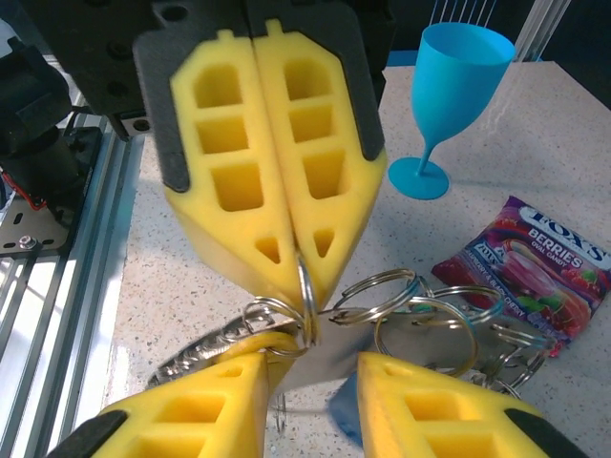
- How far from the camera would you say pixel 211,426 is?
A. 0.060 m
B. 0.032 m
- A
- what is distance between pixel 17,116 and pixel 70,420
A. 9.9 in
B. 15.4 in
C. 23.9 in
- A
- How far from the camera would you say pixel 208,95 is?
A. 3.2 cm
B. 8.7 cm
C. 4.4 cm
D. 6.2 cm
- B
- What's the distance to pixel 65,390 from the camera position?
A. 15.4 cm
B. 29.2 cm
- B
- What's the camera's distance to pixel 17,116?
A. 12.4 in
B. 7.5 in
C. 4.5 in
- A
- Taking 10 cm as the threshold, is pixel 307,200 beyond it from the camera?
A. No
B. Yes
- A
